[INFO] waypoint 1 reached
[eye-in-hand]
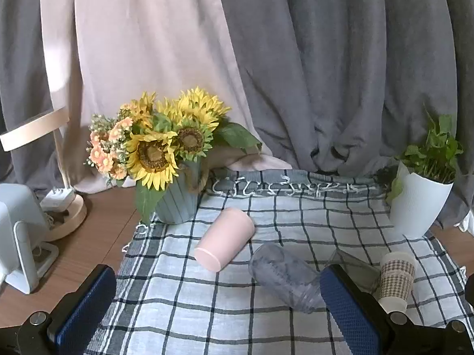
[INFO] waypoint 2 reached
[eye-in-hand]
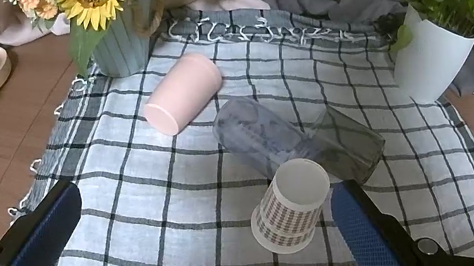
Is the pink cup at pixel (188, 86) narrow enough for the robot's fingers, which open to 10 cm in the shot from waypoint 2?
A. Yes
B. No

A. Yes

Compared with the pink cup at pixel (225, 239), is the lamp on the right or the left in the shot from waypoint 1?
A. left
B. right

A. left

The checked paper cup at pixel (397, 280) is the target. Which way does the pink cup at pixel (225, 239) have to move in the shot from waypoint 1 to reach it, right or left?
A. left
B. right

B. right

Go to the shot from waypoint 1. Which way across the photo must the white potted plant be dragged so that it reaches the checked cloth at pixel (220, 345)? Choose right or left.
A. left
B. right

A. left

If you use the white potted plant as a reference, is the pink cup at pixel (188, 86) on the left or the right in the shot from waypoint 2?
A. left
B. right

A. left

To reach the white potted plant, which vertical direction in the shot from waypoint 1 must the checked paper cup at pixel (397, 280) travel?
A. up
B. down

A. up

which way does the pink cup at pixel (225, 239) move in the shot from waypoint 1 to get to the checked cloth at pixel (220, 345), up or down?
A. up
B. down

B. down

